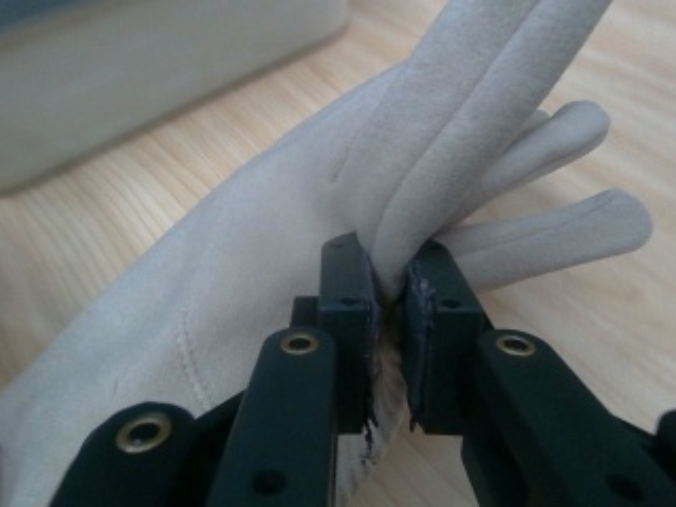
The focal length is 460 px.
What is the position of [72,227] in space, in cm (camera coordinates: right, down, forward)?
(-12.6, -1.3, 21.6)

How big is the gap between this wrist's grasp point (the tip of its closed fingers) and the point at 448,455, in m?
0.075

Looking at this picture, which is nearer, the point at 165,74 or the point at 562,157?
the point at 562,157

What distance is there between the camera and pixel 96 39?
0.204m

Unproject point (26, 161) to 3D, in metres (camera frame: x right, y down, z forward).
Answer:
(-0.153, -0.045, 0.222)

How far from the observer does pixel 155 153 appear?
242mm

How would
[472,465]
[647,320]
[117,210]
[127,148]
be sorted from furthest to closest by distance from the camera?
1. [127,148]
2. [117,210]
3. [647,320]
4. [472,465]

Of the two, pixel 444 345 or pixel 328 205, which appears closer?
pixel 444 345

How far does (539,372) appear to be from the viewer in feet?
0.214

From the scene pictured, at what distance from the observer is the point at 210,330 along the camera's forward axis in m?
0.112

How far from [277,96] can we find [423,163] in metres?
0.193

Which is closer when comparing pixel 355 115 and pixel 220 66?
pixel 355 115

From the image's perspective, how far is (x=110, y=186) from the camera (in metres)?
0.230

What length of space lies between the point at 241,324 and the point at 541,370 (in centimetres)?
6.9

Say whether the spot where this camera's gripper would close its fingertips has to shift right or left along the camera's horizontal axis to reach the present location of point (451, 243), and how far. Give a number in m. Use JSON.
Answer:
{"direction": "right", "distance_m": 0.019}

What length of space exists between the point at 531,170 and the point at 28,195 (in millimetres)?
235

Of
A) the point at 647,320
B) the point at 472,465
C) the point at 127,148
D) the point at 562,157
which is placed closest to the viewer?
the point at 472,465

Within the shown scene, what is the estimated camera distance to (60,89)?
0.209 m

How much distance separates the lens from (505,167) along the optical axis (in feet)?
0.367

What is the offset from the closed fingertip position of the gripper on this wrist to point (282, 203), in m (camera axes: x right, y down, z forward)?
(-0.023, -0.022, 0.011)

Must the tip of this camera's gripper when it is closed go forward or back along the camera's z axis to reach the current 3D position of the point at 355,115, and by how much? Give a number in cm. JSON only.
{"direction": "forward", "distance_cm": 2.2}

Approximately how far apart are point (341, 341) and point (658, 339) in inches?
5.90

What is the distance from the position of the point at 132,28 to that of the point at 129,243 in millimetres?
100

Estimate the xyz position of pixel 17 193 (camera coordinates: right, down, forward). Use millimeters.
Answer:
(-163, -31, 231)

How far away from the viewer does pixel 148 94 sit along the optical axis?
238 millimetres

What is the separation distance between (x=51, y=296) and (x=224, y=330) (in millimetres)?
126

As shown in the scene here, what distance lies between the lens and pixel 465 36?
0.268 feet
